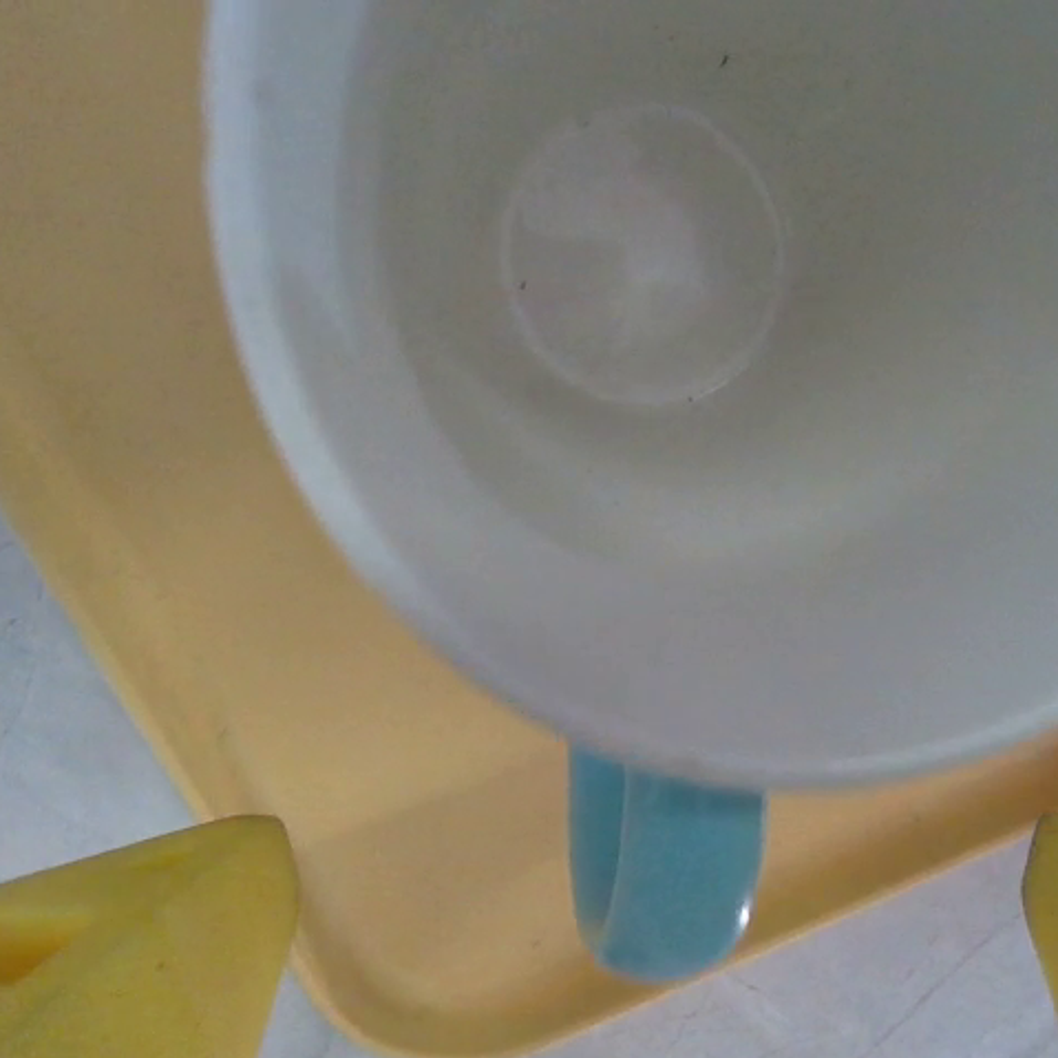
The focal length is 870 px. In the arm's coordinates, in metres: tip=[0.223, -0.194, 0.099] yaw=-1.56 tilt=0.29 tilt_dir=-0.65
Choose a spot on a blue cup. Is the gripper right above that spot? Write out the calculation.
Blue cup: at (668, 851)
Where the gripper would land: (659, 861)
Error right in the picture ≈ -0.002 m
Error up in the picture ≈ 0.010 m
Picture right, in the arm's axes = (cos(yaw), sin(yaw)) = (cos(-1.56), sin(-1.56)) = (0.011, -1.000)
Picture up, in the arm's axes = (-sin(yaw), cos(yaw)) = (1.000, 0.011)
Move = error right × picture right + error up × picture up = -0.002 × (0.011, -1.000) + 0.010 × (1.000, 0.011) = (0.010, 0.002) m
Goal = tip + move = (0.223, -0.194) + (0.010, 0.002) = (0.233, -0.192) m
Length of the move = √(0.010² + 0.002²) = 0.010 m
Lined up (within 0.02 m)? 0.010 < 0.02, so yes
